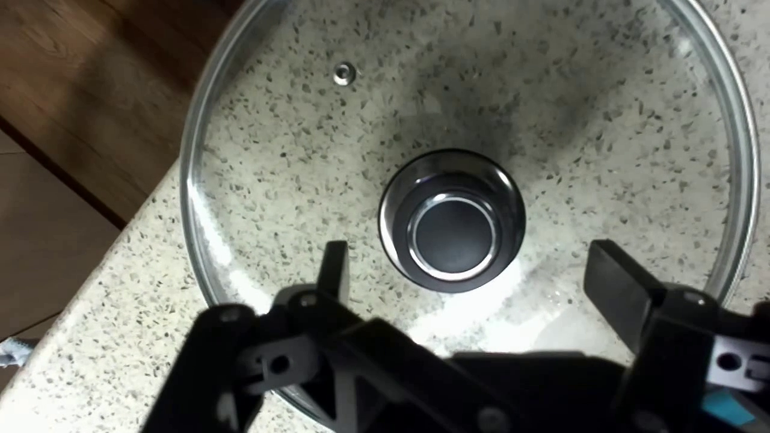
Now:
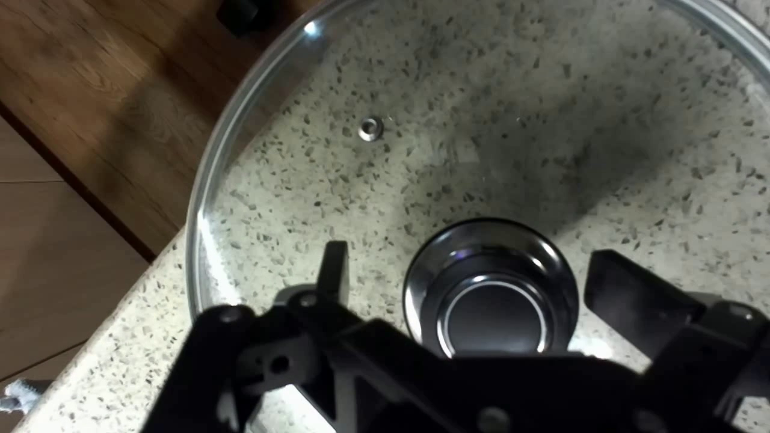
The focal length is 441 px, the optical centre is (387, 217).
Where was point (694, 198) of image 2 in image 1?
[605, 137]
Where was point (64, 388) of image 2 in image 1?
[60, 333]
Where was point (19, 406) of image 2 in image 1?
[14, 361]
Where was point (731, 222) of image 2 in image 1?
[635, 157]
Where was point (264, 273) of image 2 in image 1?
[239, 220]
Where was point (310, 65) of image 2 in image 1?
[271, 26]
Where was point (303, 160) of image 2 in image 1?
[268, 115]
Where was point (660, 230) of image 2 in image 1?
[578, 166]
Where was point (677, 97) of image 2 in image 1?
[590, 50]
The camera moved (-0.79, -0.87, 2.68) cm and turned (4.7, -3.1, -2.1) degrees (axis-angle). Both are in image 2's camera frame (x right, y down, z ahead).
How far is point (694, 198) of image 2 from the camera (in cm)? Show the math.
Match in image 1: (605, 137)
Lens distortion: small
Corrected for the turn = (605, 137) rotated by (-4.7, 3.1, 2.1) degrees = (635, 181)
Shift in x = 635 − 694 = -59 px
Pixels from centre = 635 − 387 = 248 px
Depth = (focal length × move right − pixels from centre × move ahead) ÷ shift = (441 × (-0.79) − 248 × 2.68) ÷ (-59) = (-348.39 − 664.64) ÷ (-59) = -1013.03 ÷ (-59) = 17.2 cm
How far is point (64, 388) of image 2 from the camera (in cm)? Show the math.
Match in image 1: (60, 333)
Lens distortion: small
Corrected for the turn = (60, 333) rotated by (-4.7, 3.1, 2.1) degrees = (84, 356)
Shift in y = 356 − 388 = -32 px
Pixels from centre = 356 − 217 = 139 px
Depth = (focal length × move down − pixels from centre × move ahead) ÷ shift = (441 × (-0.87) − 139 × 2.68) ÷ (-32) = (-383.67 − 372.52) ÷ (-32) = -756.19 ÷ (-32) = 23.6 cm
